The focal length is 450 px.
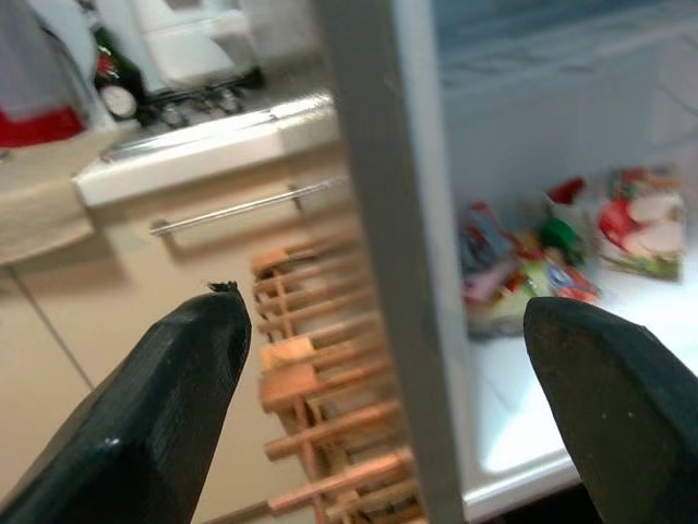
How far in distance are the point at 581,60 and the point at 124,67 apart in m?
0.869

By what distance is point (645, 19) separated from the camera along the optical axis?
0.365 meters

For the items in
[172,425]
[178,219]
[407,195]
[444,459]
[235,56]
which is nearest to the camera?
[172,425]

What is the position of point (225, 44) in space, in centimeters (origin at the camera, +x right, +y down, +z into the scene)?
(-23.1, -38.9, 79.1)

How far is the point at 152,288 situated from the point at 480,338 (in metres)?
0.479

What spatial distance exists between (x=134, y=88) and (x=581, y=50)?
0.861 m

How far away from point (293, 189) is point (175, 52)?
0.406 meters

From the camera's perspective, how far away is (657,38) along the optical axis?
362 millimetres

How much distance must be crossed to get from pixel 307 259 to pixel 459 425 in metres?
0.397

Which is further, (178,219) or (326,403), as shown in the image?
(178,219)

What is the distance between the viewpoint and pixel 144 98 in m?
0.920

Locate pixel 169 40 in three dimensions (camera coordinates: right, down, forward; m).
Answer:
(-0.324, -0.386, 0.773)

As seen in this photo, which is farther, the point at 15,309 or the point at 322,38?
the point at 15,309

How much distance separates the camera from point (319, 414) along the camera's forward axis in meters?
0.374

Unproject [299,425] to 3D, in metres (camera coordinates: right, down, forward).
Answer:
(-0.045, 0.136, 0.366)

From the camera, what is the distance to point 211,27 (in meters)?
0.766

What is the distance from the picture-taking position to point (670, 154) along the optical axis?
1.405 ft

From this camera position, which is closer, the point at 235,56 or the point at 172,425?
the point at 172,425

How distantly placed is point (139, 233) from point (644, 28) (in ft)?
1.908

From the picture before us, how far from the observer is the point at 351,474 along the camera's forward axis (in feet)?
1.009

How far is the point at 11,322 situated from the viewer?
1.963 ft

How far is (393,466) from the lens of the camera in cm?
30.5

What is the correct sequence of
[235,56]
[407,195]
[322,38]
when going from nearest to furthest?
[322,38]
[407,195]
[235,56]
